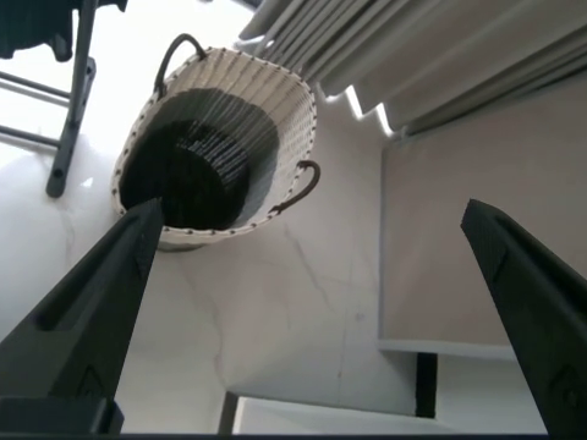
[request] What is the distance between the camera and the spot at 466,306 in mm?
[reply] 1252
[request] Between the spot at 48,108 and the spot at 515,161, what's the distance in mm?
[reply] 1350
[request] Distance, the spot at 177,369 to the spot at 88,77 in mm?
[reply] 810
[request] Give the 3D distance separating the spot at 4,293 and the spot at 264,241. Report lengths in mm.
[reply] 697
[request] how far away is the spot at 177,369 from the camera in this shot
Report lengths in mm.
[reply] 1058
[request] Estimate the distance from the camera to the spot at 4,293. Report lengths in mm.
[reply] 873
